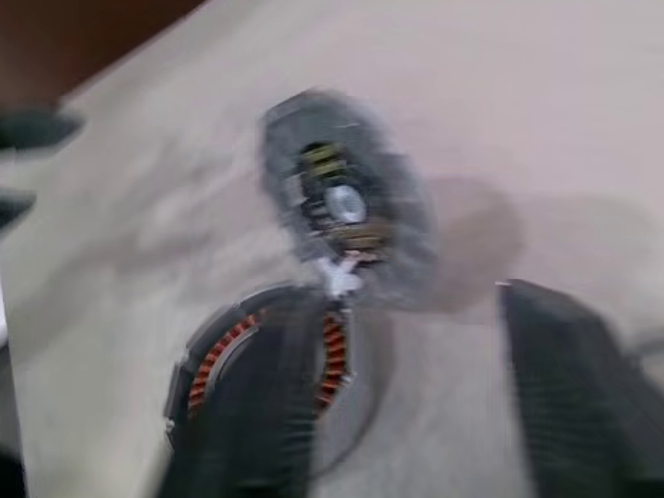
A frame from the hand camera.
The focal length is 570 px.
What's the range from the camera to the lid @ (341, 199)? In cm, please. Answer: The depth of the lid @ (341, 199) is 22.0 cm.
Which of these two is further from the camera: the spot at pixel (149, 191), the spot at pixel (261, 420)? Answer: Measured from the camera, the farther of the spot at pixel (149, 191) and the spot at pixel (261, 420) is the spot at pixel (149, 191).
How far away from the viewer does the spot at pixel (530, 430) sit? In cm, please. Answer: The camera sees the spot at pixel (530, 430) at a depth of 8.1 cm.
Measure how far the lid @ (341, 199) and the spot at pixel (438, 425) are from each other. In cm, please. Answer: The straight-line distance between the lid @ (341, 199) and the spot at pixel (438, 425) is 9.3 cm.
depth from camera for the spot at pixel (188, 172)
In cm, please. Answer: The estimated depth of the spot at pixel (188, 172) from the camera is 43.8 cm.
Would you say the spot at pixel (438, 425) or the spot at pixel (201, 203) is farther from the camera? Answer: Of the spot at pixel (438, 425) and the spot at pixel (201, 203), the one with the larger depth is the spot at pixel (201, 203).
